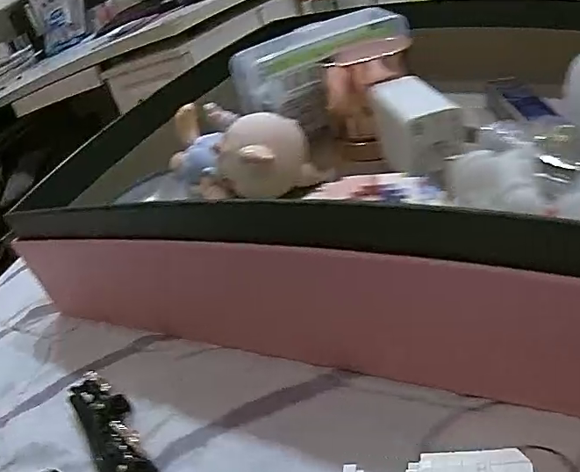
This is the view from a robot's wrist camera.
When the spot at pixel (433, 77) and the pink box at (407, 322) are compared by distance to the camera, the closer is the pink box at (407, 322).
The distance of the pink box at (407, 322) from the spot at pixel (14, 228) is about 0.187 m.
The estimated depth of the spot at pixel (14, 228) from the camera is 0.228 m.
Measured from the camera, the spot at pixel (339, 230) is 0.128 m away.
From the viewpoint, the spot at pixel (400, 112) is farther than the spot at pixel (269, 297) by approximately 0.047 m.
